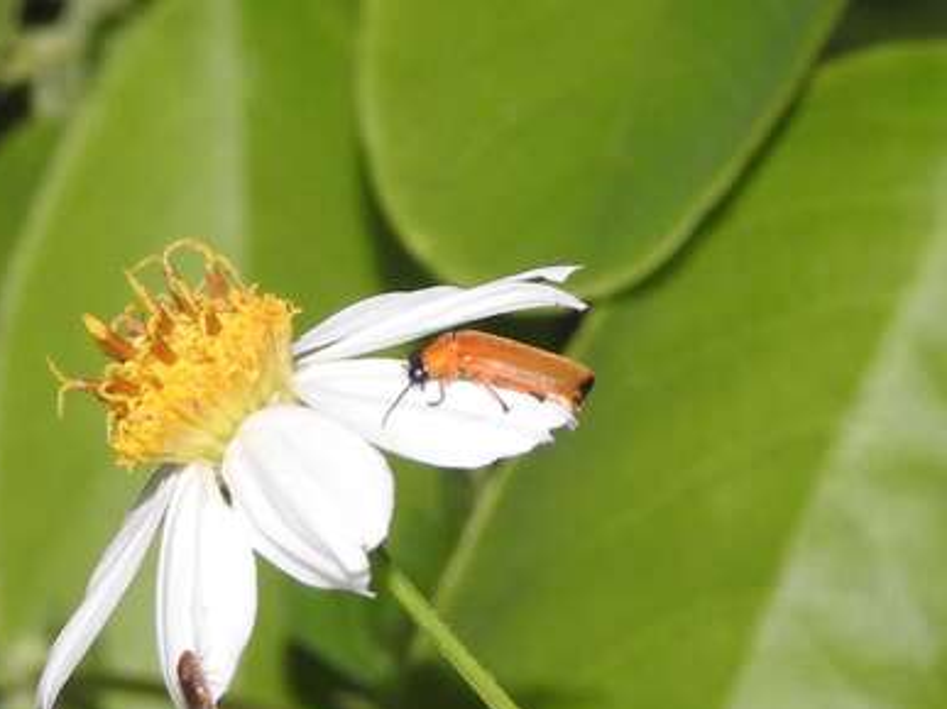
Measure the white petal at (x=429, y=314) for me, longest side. around 1.3 centimetres
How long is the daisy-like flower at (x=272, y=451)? around 3.1 centimetres
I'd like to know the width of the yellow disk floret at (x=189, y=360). around 1.1 centimetres
